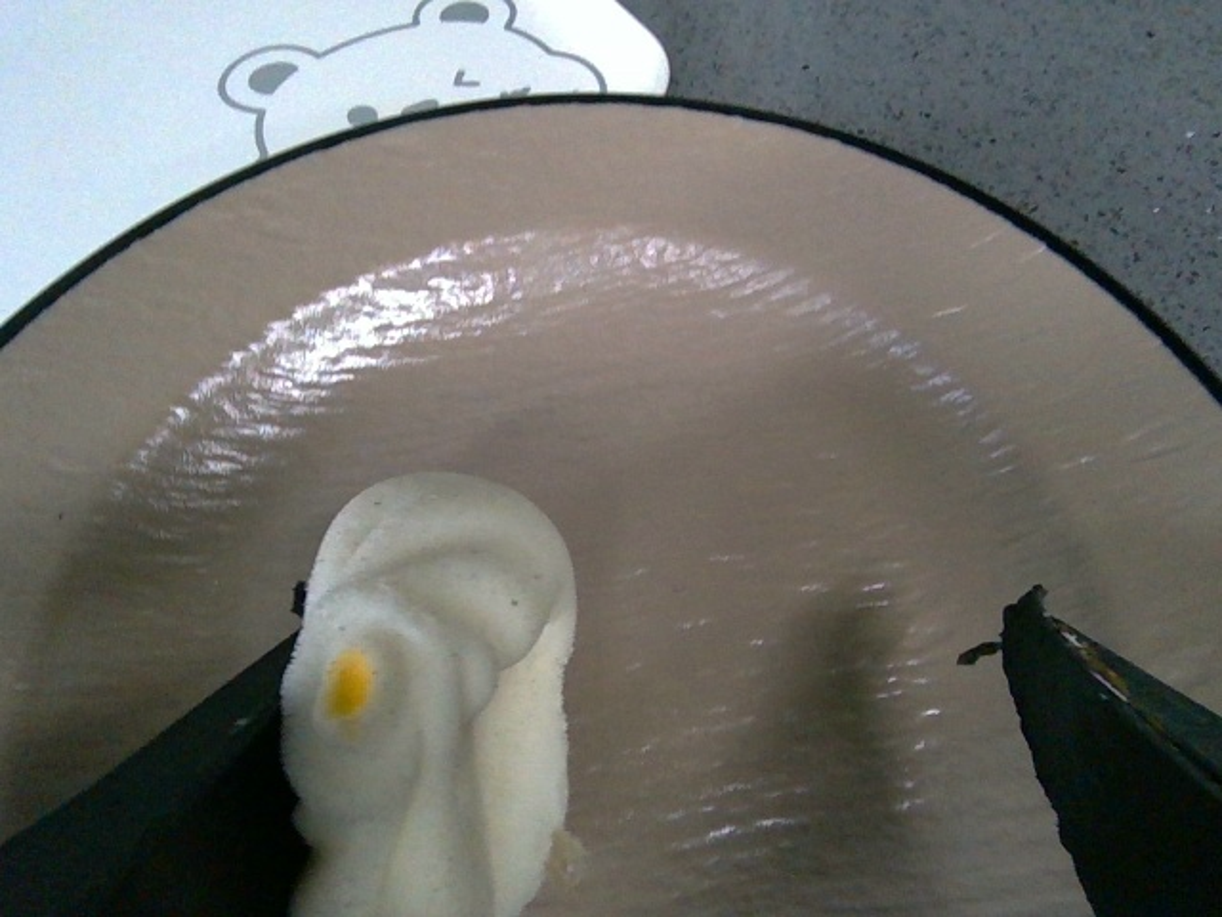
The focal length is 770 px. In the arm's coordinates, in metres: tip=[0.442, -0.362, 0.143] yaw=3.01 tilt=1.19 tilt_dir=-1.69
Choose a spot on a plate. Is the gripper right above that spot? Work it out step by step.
Plate: at (816, 405)
Going straight down, the gripper lands at: (669, 695)
Offset right in the picture ≈ 0.030 m
Offset up in the picture ≈ 0.054 m
Picture right, in the arm's axes = (cos(yaw), sin(yaw)) = (cos(3.01), sin(3.01)) = (-0.991, 0.131)
Picture up, in the arm's axes = (-sin(yaw), cos(yaw)) = (-0.131, -0.991)
Move = offset right * picture right + offset up * picture up = 0.030 * (-0.991, 0.131) + 0.054 * (-0.131, -0.991) = (-0.037, -0.050) m
Target = tip + move = (0.442, -0.362) + (-0.037, -0.050) = (0.405, -0.412) m
Distance to move = sqrt((-0.037)^2 + (-0.050)^2) = 0.062 m
Lined up (within 0.02 m)? 0.062 >= 0.02, so no
